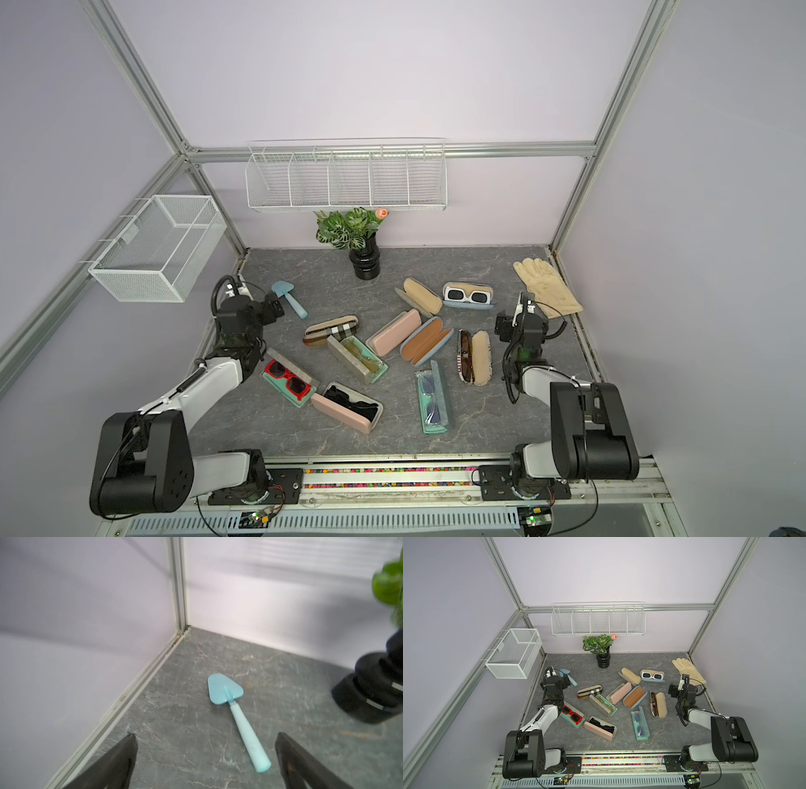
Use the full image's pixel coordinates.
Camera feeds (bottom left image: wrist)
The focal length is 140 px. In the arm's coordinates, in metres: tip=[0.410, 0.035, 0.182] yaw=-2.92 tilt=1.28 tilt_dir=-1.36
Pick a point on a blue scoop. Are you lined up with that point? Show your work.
Blue scoop: pixel (235, 709)
Where the gripper would land if it went straight down: (198, 786)
Error right in the picture ≈ 0.068 m
Error up in the picture ≈ 0.103 m
Picture right, in the arm's axes = (cos(yaw), sin(yaw)) = (cos(-2.92), sin(-2.92)) = (-0.976, -0.220)
Picture up, in the arm's axes = (-sin(yaw), cos(yaw)) = (0.220, -0.976)
Move = error right × picture right + error up × picture up = 0.068 × (-0.976, -0.220) + 0.103 × (0.220, -0.976) = (-0.044, -0.115) m
New position = tip + move = (0.410, 0.035) + (-0.044, -0.115) = (0.366, -0.080) m
Length of the move = √((-0.044)² + (-0.115)²) = 0.123 m
Lined up (within 0.02 m)? 0.123 ≥ 0.02, so no
